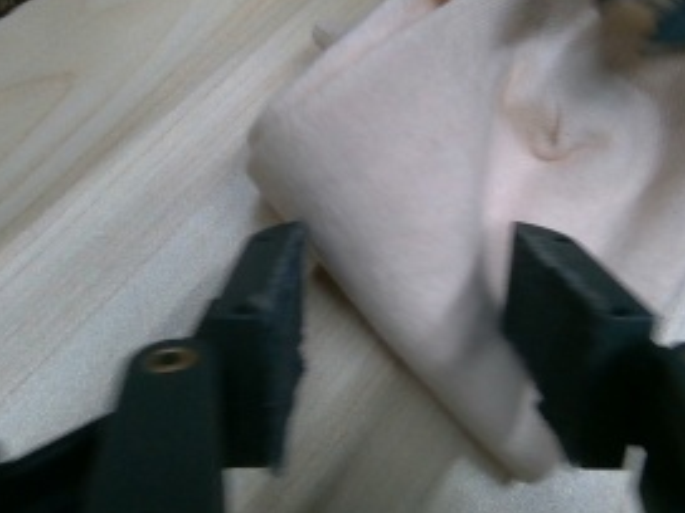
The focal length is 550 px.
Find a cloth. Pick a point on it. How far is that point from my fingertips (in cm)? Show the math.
Where the fingertips would meet: at (404, 270), depth ~ 11.4 cm
Cloth: at (454, 147), depth ~ 10.1 cm
Forward = object depth - fingertip depth = 10.1 - 11.4 = -1.3 cm
Right of the fingertips ~ 0.8 cm
Down from the fingertips ~ -2.4 cm
Distance = sqrt(forward**2 + right**2 + down**2) = sqrt((-1.3)**2 + 0.8**2 + (-2.4)**2) = 2.8 cm
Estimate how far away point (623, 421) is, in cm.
6.8
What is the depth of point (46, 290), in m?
0.11
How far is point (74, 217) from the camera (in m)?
0.12
